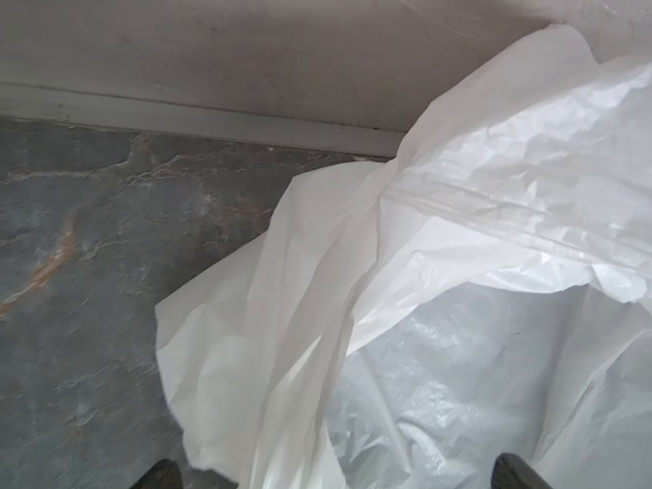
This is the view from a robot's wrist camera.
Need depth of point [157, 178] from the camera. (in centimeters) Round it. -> I'd estimate 23 cm.
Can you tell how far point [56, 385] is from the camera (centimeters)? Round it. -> About 19 cm from the camera.
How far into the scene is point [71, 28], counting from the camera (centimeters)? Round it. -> About 20 cm from the camera.
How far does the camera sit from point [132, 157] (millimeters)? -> I'd estimate 226 mm.
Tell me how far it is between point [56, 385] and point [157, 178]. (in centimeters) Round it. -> ~11 cm
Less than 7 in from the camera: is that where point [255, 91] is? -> No
